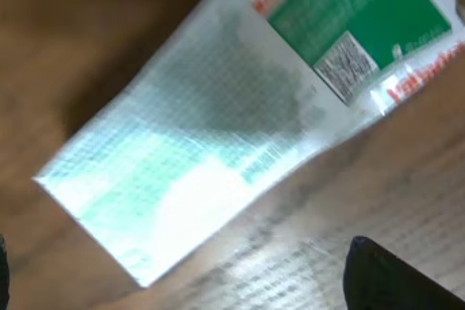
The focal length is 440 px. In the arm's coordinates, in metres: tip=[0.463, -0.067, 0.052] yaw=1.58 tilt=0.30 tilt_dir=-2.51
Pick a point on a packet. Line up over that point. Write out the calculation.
Packet: pixel (329, 26)
Spot straight below the gripper: (197, 207)
Error right in the image: about 0.032 m
Error up in the image: about 0.053 m
Image right, in the arm's axes = (cos(yaw), sin(yaw)) = (cos(1.58), sin(1.58)) = (-0.009, 1.000)
Image up, in the arm's axes = (-sin(yaw), cos(yaw)) = (-1.000, -0.009)
Move = error right * image right + error up * image up = 0.032 * (-0.009, 1.000) + 0.053 * (-1.000, -0.009) = (-0.053, 0.032) m
New position = tip + move = (0.463, -0.067) + (-0.053, 0.032) = (0.410, -0.035) m
Length of the move = sqrt((-0.053)^2 + 0.032^2) = 0.062 m
Lined up already (within 0.02 m)? 0.062 >= 0.02, so no
